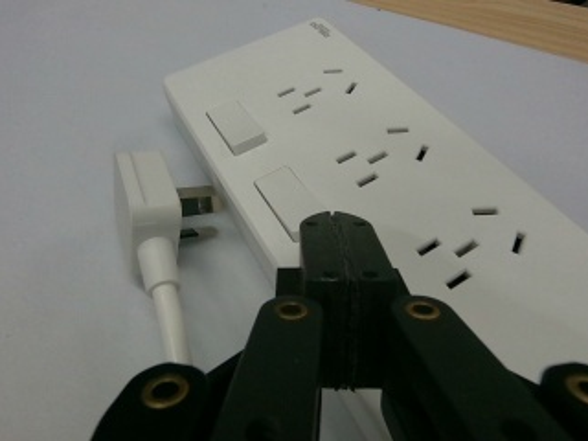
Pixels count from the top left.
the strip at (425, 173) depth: 0.14 meters.
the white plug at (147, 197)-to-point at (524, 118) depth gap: 0.06 meters.
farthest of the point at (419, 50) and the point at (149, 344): The point at (419, 50).
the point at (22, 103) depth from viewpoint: 0.22 meters.
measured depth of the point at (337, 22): 0.24 meters.
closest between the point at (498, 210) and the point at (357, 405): The point at (357, 405).
